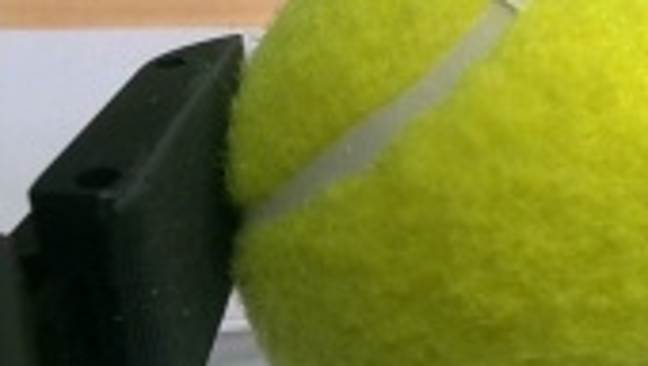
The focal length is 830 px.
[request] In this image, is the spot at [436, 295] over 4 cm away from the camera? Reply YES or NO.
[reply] YES
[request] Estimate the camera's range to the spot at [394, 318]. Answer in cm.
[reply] 7.8
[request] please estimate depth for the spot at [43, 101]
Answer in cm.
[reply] 27.2
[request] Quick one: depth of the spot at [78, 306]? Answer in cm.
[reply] 8.3
